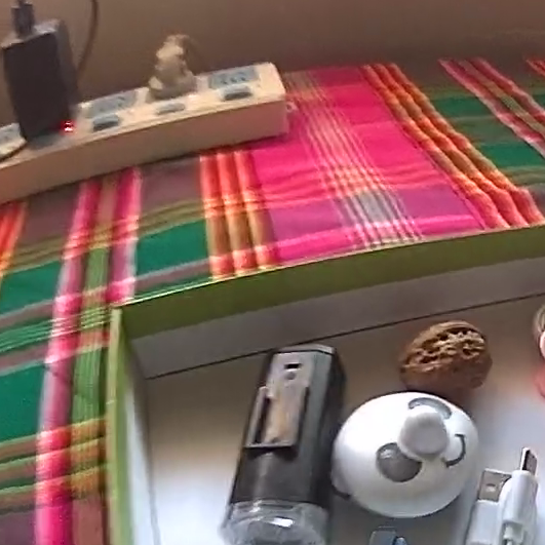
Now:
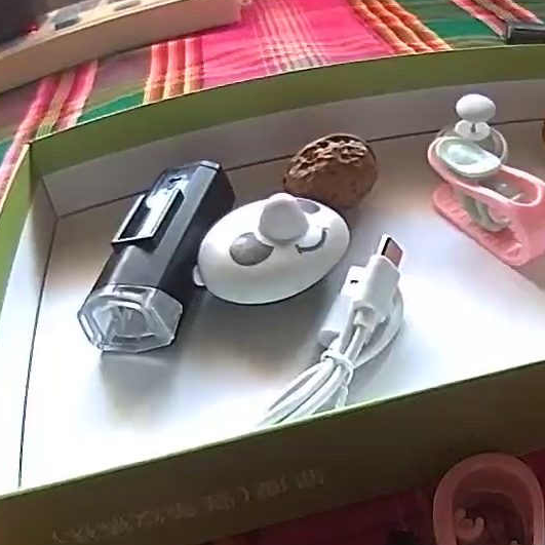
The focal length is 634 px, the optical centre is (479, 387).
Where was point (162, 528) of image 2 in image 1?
out of view
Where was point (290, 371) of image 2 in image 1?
out of view
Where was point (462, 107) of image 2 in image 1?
out of view
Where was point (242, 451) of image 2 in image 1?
out of view
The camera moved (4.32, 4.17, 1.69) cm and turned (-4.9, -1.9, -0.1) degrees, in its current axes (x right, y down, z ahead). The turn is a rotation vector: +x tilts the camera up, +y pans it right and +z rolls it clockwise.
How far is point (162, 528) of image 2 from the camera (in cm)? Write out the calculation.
Same point in image 1: out of view, so can't triangulate
Estimated depth: about 11.4 cm
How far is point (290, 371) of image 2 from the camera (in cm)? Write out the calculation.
Same point in image 1: out of view, so can't triangulate
Estimated depth: about 15.8 cm
